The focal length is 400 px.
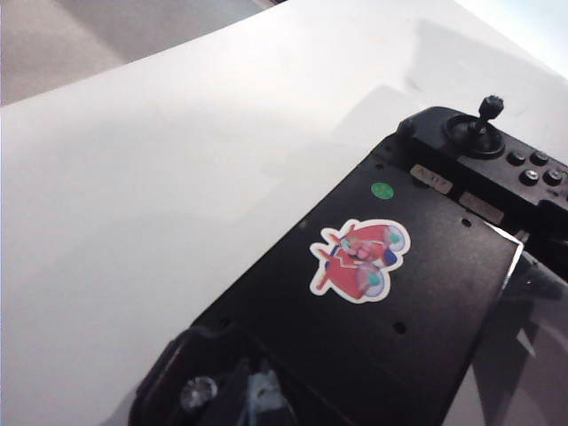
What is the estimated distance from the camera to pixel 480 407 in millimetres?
166

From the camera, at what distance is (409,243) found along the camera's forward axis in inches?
6.52

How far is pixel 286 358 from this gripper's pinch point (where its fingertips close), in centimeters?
3.1

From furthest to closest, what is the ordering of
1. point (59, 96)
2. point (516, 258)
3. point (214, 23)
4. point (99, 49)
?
point (214, 23) > point (99, 49) > point (59, 96) > point (516, 258)

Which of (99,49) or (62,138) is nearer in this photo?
(62,138)

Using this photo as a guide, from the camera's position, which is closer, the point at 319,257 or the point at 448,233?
the point at 319,257

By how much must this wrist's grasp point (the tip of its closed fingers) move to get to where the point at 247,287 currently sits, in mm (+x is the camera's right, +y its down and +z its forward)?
(-6, -13, 41)

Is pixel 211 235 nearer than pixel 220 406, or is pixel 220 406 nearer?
pixel 220 406

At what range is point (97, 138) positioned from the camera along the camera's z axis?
7.39 inches

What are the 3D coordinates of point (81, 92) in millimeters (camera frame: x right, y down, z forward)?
(-104, -60, 200)

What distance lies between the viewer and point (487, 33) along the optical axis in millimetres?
364

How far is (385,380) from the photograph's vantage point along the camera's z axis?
0.425 feet

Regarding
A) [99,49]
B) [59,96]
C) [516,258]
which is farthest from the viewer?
[99,49]

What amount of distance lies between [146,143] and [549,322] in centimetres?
21.6

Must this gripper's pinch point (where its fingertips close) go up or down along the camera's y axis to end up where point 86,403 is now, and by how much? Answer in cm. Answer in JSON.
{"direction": "down", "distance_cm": 2.3}

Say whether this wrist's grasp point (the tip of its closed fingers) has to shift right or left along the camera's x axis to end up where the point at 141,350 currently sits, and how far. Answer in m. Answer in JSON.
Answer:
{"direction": "left", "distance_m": 0.044}

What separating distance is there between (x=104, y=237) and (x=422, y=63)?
256mm

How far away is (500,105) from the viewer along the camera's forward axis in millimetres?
185

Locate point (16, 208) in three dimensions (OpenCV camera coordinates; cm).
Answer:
(-10.8, -0.2, 15.9)

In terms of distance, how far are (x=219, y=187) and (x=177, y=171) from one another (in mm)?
21

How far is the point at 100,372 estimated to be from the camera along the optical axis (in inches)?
5.35

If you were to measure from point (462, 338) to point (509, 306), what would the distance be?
0.072m

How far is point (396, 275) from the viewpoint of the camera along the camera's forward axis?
6.09 inches

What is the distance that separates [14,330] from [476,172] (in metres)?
0.193

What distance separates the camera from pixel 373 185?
180 mm

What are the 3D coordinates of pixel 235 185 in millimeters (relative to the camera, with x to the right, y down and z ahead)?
(-27, -14, 195)
